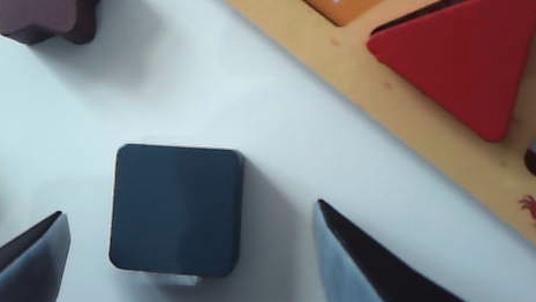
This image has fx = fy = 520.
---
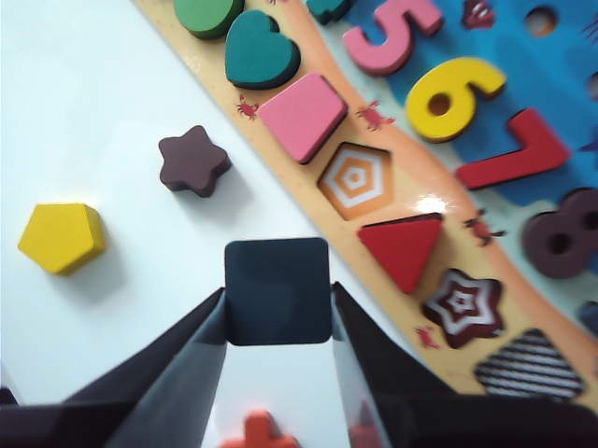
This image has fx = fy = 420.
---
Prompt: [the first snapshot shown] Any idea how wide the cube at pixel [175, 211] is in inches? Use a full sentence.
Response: The physical width of the cube at pixel [175, 211] comes out to 1.3 inches.

